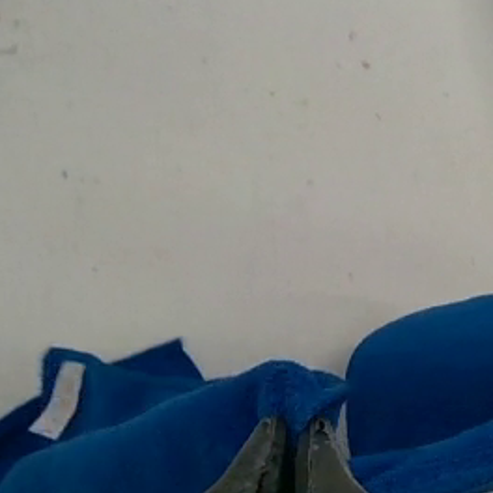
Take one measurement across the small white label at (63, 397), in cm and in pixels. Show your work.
Actual span ≈ 4.3 cm
Edges: (44, 436), (81, 362)
Span in the image = √((81 - 44)² + (436 - 362)²) = 83 px
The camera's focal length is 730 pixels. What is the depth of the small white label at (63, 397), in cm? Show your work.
Distance = focal length × actual span / span in the image = 730 × 4.3 / 83 = 37.8 cm
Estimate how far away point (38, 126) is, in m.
0.436
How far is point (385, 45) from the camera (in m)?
0.577
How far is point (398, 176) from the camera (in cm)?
53.2
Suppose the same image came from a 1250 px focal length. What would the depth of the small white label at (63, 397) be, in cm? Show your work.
Distance = focal length × actual span / span in the image = 1250 × 4.3 / 83 = 64.8 cm
